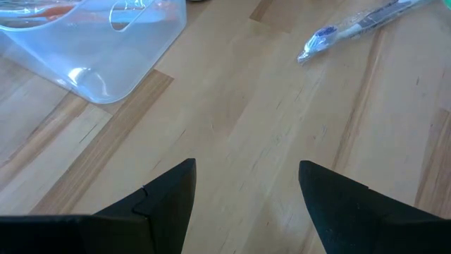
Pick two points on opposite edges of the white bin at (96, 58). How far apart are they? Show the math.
Actual size ~ 13.8 cm
Edge pixels: (5, 51), (163, 51)
Apparent size = 163 - 5 = 158 px
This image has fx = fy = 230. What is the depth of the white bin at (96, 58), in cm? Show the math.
Distance from the camera = focal length * actual size / apparent size = 230 * 13.8 / 158 = 20.1 cm
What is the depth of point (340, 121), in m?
0.170
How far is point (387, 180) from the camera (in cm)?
15.2
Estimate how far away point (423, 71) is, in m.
0.185
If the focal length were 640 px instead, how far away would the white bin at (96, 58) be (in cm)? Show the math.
Distance from the camera = focal length * actual size / apparent size = 640 * 13.8 / 158 = 55.9 cm
